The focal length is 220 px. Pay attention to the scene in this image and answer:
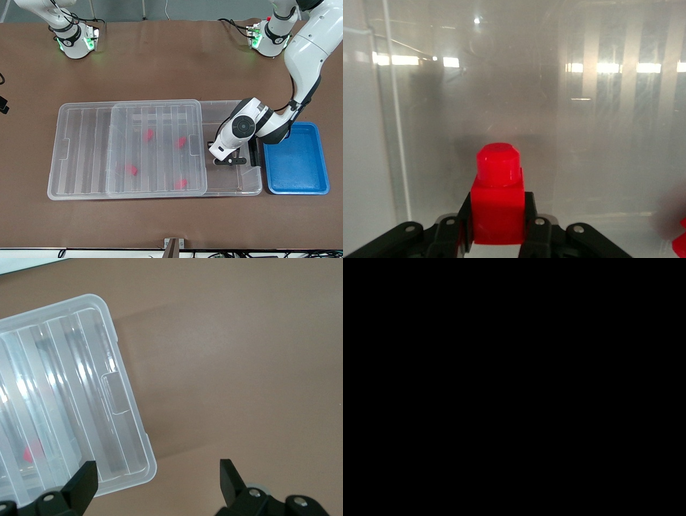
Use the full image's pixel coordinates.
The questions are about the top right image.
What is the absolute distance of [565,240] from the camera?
109mm

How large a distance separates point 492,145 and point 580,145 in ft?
0.245

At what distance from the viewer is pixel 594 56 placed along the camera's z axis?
6.29 inches

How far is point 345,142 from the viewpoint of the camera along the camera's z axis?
0.563ft

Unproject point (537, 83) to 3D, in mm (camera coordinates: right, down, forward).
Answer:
(17, -34, 164)

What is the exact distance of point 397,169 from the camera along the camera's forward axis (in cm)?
17.8

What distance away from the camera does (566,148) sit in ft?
0.578

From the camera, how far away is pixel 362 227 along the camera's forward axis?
0.621ft

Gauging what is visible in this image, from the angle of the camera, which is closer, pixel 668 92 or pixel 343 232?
pixel 668 92

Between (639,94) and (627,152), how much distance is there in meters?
0.046

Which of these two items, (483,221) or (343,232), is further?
(343,232)

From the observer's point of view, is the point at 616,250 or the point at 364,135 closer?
the point at 616,250

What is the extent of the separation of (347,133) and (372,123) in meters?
0.022

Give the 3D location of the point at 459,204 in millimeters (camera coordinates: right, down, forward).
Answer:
(-47, 64, 187)

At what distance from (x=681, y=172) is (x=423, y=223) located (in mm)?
221

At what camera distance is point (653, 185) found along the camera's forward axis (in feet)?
0.606

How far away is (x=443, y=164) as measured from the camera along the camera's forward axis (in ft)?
0.585
